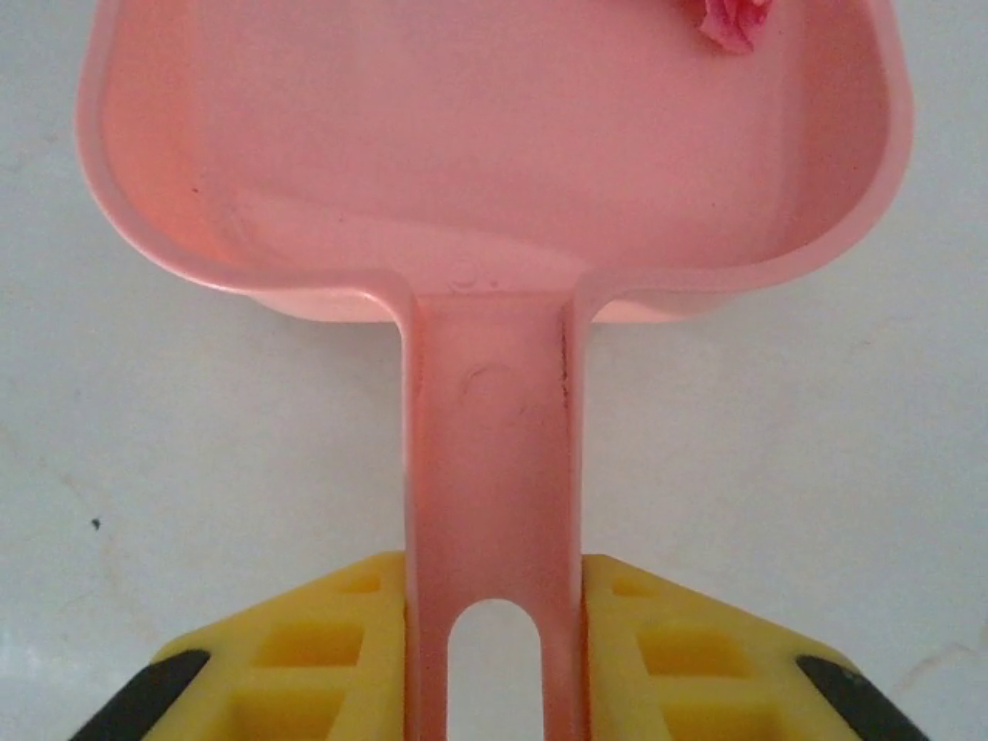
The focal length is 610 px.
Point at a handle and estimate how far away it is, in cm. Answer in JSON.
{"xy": [491, 417], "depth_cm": 8.5}
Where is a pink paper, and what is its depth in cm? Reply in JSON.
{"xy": [735, 22], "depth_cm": 13.3}
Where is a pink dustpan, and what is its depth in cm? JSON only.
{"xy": [471, 170], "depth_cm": 13.1}
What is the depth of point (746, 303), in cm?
17.4
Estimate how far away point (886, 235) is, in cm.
18.1
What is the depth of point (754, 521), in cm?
17.1
